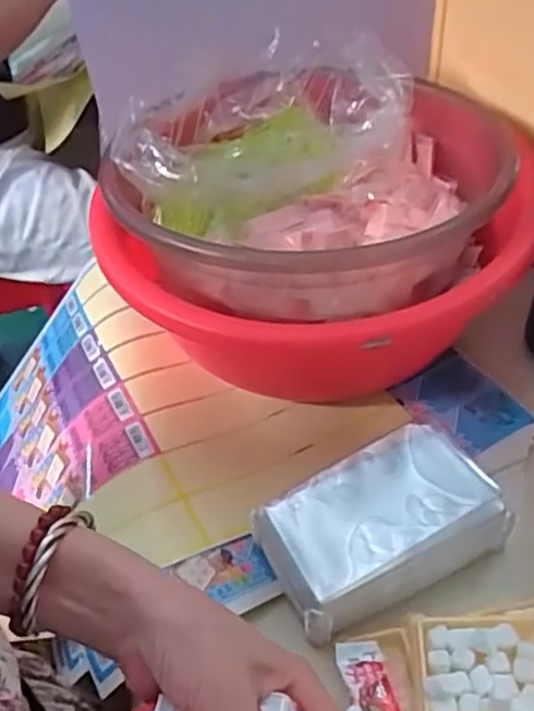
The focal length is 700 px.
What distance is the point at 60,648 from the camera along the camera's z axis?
1.359 feet

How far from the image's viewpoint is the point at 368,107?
585mm

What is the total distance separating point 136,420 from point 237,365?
0.298 ft

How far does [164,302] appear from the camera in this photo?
1.465 feet

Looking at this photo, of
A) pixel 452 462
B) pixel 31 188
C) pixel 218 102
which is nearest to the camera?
pixel 452 462

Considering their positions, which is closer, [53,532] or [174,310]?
[53,532]

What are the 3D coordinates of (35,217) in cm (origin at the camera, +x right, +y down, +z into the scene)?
(-30.5, -18.0, 93.2)

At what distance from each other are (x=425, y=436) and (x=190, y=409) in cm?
17.9

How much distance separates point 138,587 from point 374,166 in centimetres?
41.0

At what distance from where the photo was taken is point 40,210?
927 millimetres

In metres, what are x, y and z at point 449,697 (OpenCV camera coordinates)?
(0.096, 0.180, 0.356)

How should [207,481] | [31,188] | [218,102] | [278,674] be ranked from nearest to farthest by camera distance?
[278,674] → [207,481] → [218,102] → [31,188]

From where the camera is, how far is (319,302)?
1.483ft

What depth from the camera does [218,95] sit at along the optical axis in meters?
0.606

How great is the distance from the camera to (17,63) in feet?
3.544

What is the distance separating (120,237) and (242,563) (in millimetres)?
234

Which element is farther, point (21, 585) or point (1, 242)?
point (1, 242)

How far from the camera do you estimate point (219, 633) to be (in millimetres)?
289

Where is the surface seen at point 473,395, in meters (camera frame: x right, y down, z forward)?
(0.153, 0.031, 0.521)

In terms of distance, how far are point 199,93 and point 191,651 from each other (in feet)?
1.567

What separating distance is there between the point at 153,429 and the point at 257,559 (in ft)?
0.425

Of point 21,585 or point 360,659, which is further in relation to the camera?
point 360,659

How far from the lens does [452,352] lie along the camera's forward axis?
1.789 feet
